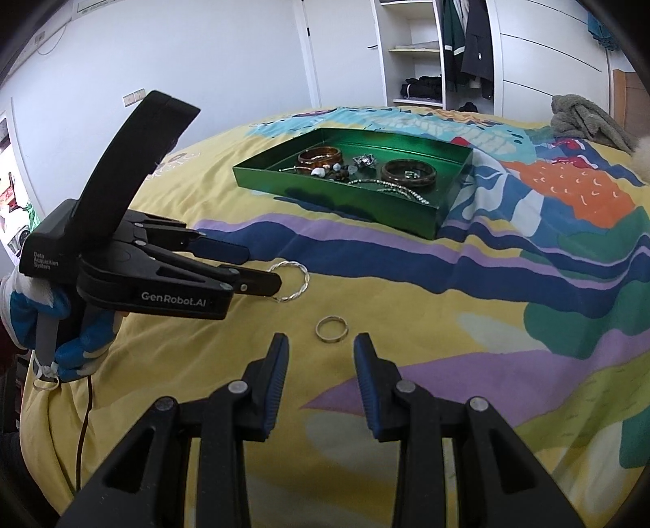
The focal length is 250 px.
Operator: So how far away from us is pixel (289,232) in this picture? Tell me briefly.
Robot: About 23.7 centimeters.
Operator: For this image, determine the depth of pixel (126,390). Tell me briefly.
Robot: Roughly 13.4 centimeters from the viewpoint.
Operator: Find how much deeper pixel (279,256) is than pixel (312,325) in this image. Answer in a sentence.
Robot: It's 5.7 centimeters farther away.
